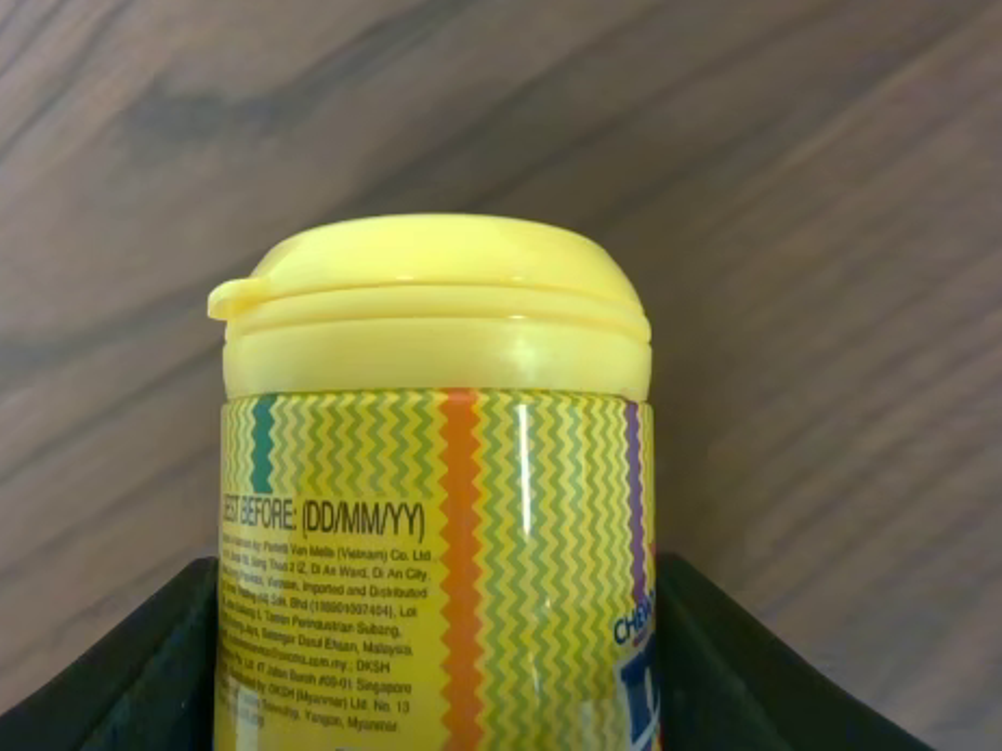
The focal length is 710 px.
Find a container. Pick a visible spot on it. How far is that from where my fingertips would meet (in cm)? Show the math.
Where the fingertips would meet: pixel (422, 616), depth ≈ 9.5 cm
Container: pixel (438, 600), depth ≈ 6.5 cm
Ahead = object depth − fingertip depth = 6.5 − 9.5 = -3.0 cm
Right of the fingertips ≈ 0.1 cm
Down from the fingertips ≈ -1.3 cm
Straight-line distance = √(ahead² + right² + down²) = √((-3.0)² + 0.1² + (-1.3)²) = 3.3 cm
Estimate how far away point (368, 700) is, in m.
0.064
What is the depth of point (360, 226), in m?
0.075
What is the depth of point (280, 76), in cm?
14.2
